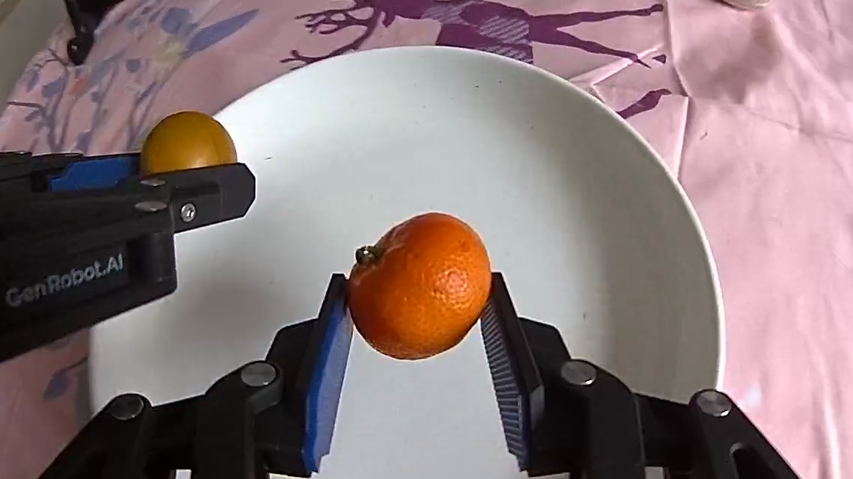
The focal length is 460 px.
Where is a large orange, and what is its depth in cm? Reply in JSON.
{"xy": [419, 288], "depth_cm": 9.9}
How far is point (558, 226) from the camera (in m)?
0.185
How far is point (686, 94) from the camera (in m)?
0.214
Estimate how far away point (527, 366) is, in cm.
7.8
